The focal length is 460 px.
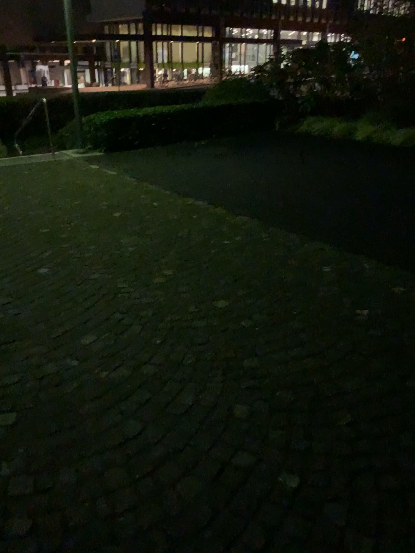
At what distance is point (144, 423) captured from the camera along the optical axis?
6.99 ft

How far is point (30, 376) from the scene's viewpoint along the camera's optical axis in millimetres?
2438

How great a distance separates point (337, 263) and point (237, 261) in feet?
2.70

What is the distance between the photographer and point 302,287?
11.2ft

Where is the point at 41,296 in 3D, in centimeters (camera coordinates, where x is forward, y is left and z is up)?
(329, 118, -18)

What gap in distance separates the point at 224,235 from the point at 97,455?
109 inches

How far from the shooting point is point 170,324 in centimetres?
293

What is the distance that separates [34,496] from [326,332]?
1.82 metres

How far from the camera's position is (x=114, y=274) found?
3.62 m

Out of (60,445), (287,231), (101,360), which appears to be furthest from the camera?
(287,231)

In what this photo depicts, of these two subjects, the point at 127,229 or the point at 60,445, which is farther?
the point at 127,229

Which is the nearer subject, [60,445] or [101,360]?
[60,445]

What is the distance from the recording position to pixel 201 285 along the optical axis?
3439 millimetres

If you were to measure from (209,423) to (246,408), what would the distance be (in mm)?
202

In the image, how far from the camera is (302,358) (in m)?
2.58

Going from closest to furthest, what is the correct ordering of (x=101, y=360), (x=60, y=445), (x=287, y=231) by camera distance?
(x=60, y=445)
(x=101, y=360)
(x=287, y=231)

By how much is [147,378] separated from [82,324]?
2.39 feet

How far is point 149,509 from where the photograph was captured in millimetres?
1715

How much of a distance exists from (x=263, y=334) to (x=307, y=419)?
2.43ft

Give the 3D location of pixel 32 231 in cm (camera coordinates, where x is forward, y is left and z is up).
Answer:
(459, 174, 39)

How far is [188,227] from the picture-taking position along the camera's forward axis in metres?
4.62

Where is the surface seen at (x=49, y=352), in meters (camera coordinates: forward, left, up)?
(2.65, 0.90, -0.47)

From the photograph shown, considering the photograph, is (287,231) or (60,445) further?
(287,231)
